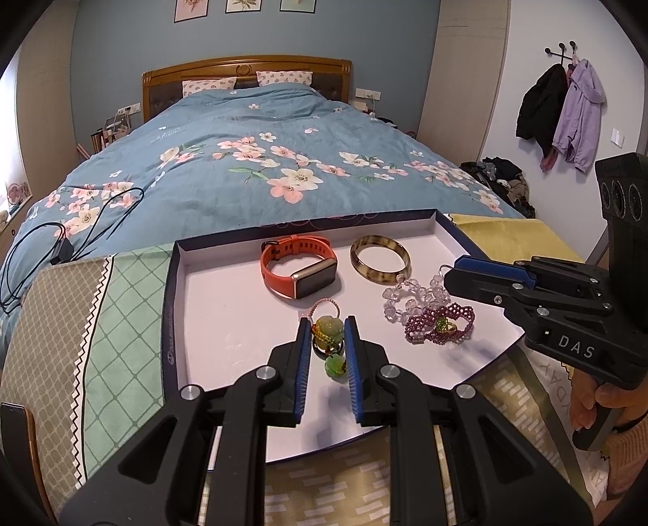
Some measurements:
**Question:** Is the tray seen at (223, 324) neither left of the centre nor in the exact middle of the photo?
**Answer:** No.

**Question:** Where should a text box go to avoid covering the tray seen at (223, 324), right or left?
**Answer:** Right.

